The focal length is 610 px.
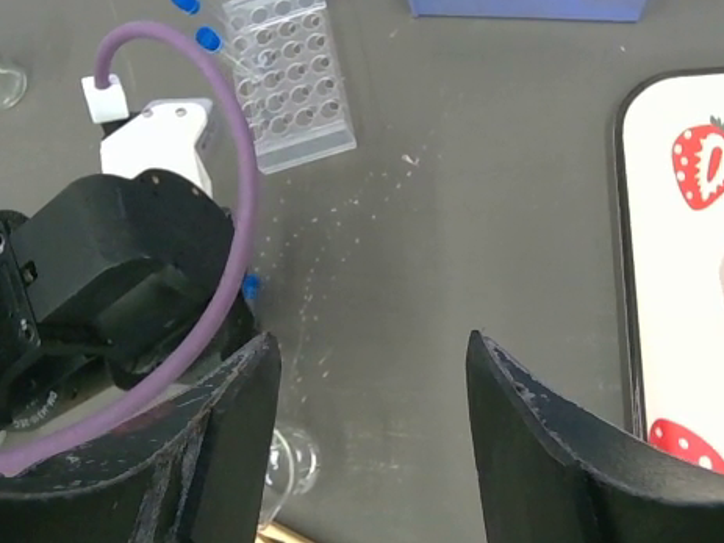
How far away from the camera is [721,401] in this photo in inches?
14.21

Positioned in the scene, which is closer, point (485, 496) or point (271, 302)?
point (485, 496)

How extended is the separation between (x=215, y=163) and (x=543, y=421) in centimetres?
43.1

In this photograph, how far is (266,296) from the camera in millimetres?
450

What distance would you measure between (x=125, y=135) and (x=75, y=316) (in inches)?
5.24

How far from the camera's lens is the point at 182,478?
7.8cm

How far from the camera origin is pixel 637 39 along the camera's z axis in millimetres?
426

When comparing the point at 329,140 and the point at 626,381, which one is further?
the point at 329,140

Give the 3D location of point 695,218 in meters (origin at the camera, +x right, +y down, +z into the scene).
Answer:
(0.216, -0.034, 0.386)

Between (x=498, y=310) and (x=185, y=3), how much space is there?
29.6 cm

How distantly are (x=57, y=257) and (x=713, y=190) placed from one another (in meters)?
0.380

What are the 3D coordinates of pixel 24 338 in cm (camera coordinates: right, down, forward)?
(-11.2, 2.2, 20.7)

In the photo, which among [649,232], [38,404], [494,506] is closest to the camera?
[494,506]

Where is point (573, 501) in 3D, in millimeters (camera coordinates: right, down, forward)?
(23, 25, 67)

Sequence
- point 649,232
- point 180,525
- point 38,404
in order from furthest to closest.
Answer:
1. point 649,232
2. point 38,404
3. point 180,525

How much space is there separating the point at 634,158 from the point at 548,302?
112mm

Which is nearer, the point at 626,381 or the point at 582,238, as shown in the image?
the point at 626,381

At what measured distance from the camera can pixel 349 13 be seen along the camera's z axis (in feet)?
1.592

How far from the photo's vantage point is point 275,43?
1.504ft

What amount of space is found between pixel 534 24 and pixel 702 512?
1.519ft

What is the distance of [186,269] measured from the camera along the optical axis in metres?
0.215

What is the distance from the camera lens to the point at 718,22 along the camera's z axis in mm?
415

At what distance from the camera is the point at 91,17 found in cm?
54.5
